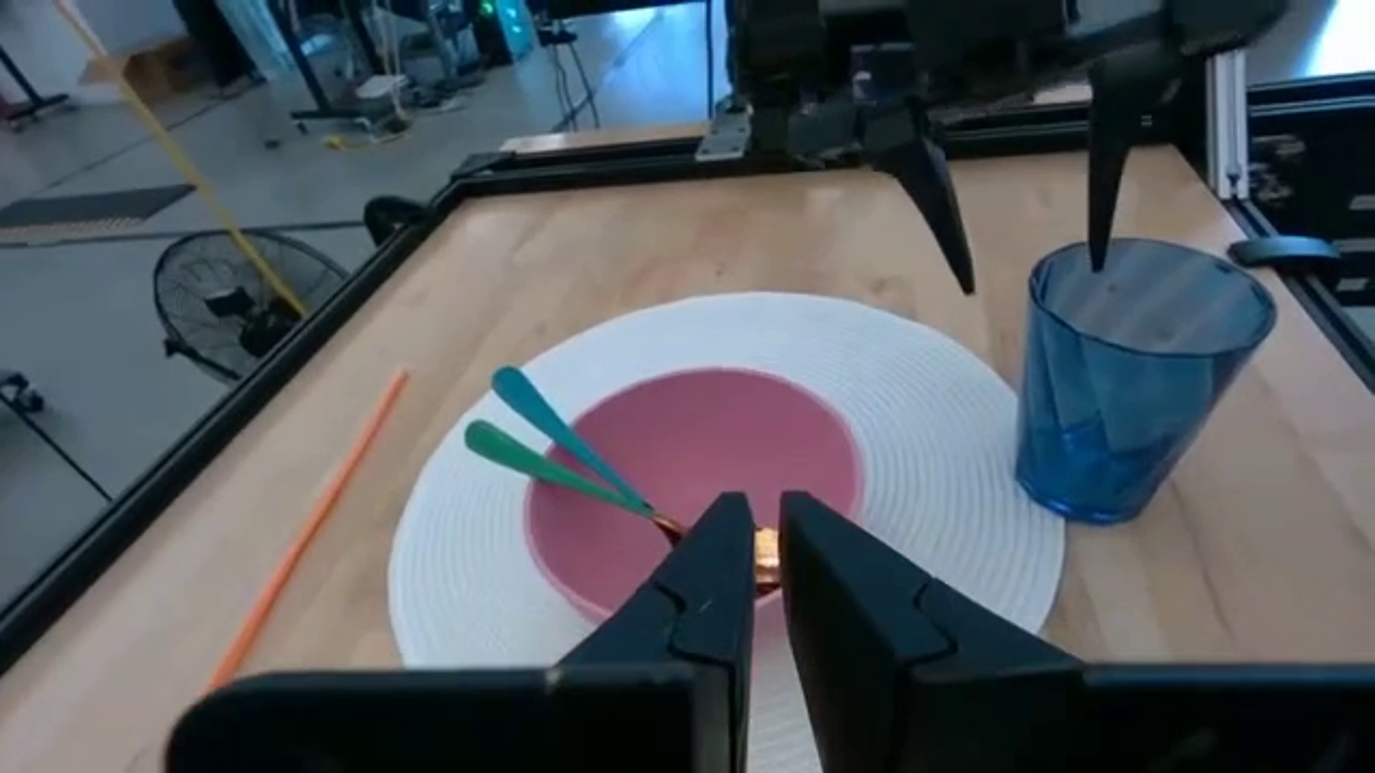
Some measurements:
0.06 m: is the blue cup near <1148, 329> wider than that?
yes
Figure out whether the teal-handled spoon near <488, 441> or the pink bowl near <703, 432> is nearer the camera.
the teal-handled spoon
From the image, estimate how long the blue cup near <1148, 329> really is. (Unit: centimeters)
12.7 cm
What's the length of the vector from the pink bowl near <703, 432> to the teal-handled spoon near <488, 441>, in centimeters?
10.9 cm
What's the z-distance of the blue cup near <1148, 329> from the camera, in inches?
12.3 in
